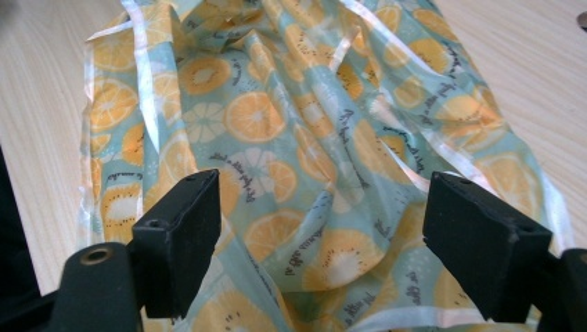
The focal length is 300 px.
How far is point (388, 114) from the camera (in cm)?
24.3
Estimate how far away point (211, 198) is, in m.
0.088
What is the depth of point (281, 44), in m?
0.265
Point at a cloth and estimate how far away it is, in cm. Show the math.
Location: (320, 97)
Endpoints: (83, 165), (537, 165)
Apparent size = 537 - 83 = 454 px
True size ≈ 28.9 cm
Distance = focal length * true size / apparent size = 300 * 28.9 / 454 = 19.1 cm
